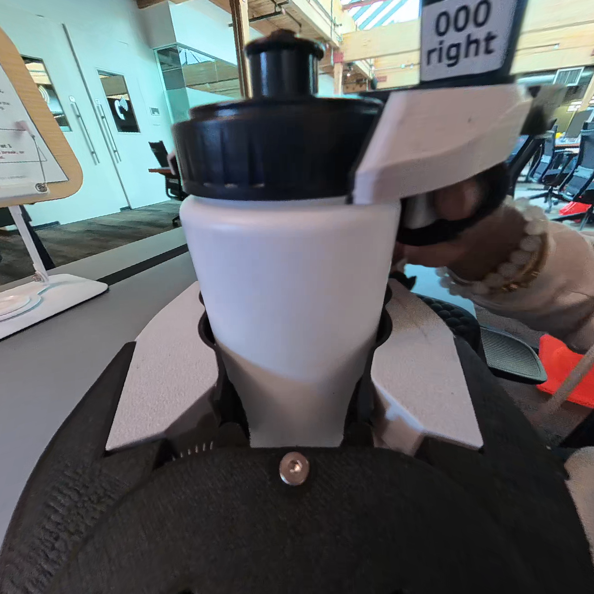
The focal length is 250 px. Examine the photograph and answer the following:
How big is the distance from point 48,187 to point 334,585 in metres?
0.524

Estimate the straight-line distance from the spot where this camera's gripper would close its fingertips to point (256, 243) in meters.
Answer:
0.086

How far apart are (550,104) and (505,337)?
44.6cm

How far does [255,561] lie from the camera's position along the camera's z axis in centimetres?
3.9

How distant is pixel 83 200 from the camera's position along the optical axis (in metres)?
3.881

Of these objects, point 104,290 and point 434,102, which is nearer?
point 434,102

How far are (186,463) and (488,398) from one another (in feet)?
0.247

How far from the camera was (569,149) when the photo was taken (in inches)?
129.29

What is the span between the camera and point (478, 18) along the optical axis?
0.116 m

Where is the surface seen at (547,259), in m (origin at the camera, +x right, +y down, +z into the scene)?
(0.183, -0.028, 0.183)

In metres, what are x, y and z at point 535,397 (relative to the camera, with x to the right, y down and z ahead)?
(0.970, 0.409, 1.012)

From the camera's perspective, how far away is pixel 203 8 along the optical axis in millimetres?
4388

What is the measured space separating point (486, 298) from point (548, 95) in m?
0.188

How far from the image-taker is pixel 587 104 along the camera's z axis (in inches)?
171.50

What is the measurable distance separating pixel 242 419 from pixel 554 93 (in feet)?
0.473

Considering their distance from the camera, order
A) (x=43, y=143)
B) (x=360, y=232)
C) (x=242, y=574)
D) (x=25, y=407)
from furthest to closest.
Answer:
(x=43, y=143), (x=25, y=407), (x=360, y=232), (x=242, y=574)

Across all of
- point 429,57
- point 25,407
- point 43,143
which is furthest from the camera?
point 43,143

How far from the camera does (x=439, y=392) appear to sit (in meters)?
0.068

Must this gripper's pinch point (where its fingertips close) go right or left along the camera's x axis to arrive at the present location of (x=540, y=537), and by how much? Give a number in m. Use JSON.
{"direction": "right", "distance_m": 0.043}

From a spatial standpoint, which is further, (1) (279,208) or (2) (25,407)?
(2) (25,407)

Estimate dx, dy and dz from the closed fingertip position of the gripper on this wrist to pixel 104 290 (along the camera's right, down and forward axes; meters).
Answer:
(-0.322, -0.001, 0.274)

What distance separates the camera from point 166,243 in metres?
0.634

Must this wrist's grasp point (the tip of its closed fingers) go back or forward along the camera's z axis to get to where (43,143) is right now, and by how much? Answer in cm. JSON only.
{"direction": "forward", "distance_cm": 21.9}

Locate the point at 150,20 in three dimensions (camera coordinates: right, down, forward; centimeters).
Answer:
(-241.6, -454.9, 410.1)

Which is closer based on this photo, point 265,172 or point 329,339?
point 265,172

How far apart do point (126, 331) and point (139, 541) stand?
0.344 metres

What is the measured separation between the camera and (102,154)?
156.23 inches
